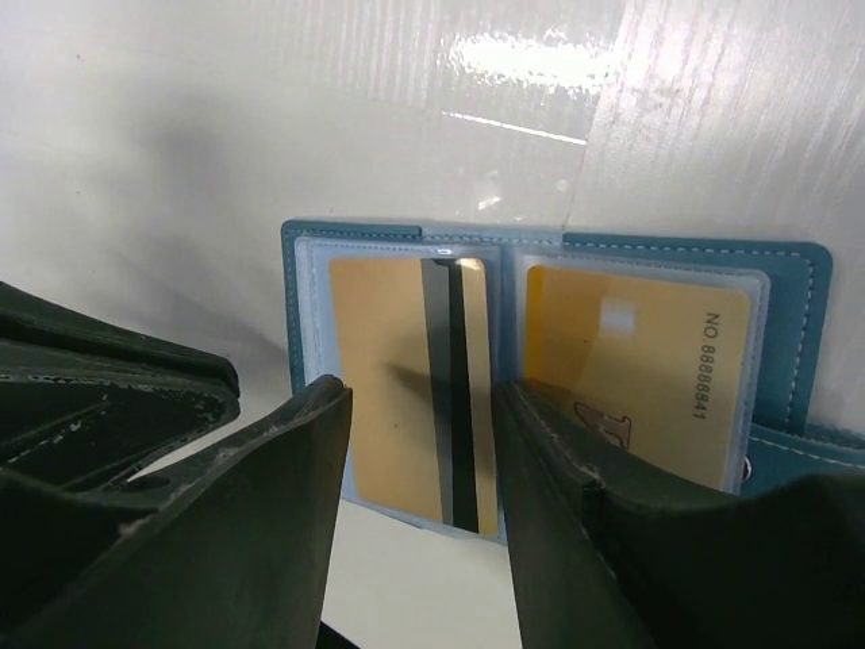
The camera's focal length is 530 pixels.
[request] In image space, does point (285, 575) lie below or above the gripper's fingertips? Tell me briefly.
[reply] In the photo, point (285, 575) is below the gripper's fingertips.
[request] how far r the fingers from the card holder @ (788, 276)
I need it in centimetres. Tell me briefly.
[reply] approx 9.3 cm
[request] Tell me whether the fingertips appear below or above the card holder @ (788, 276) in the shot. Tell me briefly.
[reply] The fingertips appear below the card holder @ (788, 276) in the shot.
